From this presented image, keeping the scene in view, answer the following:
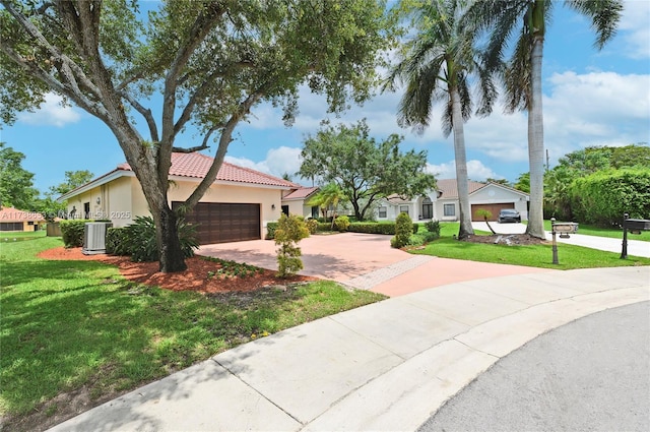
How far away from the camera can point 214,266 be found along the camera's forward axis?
8.59 metres

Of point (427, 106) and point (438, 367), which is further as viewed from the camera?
point (427, 106)

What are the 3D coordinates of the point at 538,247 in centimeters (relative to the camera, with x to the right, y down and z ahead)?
(849, 125, 1189)

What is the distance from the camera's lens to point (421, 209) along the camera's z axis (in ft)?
135

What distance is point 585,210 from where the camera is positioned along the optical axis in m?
21.1

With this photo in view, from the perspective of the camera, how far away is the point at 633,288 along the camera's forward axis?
21.4ft

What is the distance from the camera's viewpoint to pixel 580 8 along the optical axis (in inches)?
483

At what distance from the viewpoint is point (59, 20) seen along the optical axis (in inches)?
303

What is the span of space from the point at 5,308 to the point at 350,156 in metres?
21.7

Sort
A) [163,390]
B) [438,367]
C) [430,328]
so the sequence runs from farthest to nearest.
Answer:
[430,328] → [438,367] → [163,390]

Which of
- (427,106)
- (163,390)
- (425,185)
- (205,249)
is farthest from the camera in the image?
(425,185)

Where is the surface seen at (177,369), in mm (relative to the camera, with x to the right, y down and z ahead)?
(-1552, 1610, 3145)

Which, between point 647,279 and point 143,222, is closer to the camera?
point 647,279

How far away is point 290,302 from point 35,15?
9.38 metres

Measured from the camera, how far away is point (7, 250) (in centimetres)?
1155

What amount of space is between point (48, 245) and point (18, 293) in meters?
10.1

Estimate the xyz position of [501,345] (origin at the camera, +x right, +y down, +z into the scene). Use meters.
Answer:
(2.30, 1.68, 3.91)

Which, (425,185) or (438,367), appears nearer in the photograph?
(438,367)

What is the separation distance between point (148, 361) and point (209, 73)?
820 centimetres

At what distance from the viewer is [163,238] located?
24.6 ft

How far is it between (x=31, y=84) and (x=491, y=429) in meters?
12.6

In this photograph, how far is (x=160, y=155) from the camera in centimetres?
750

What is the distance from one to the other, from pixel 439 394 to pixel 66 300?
614cm
